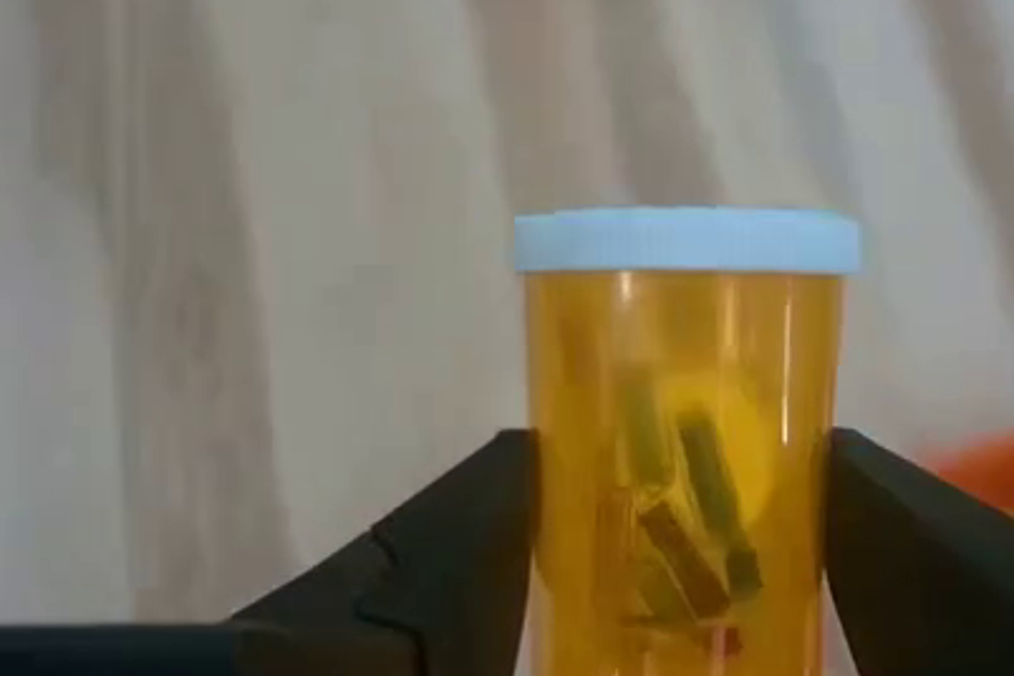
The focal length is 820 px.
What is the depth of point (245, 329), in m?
0.266
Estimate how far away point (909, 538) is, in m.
0.077
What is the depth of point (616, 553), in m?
0.090
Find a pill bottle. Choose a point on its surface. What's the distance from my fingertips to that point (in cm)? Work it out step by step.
Where the fingertips would meet: pixel (678, 459), depth ≈ 10.9 cm
Pill bottle: pixel (684, 467), depth ≈ 8.8 cm
Ahead = object depth - fingertip depth = 8.8 - 10.9 = -2.1 cm
Right of the fingertips ≈ -0.1 cm
Down from the fingertips ≈ -0.3 cm
Straight-line distance = √(ahead² + right² + down²) = √((-2.1)² + (-0.1)² + (-0.3)²) = 2.1 cm
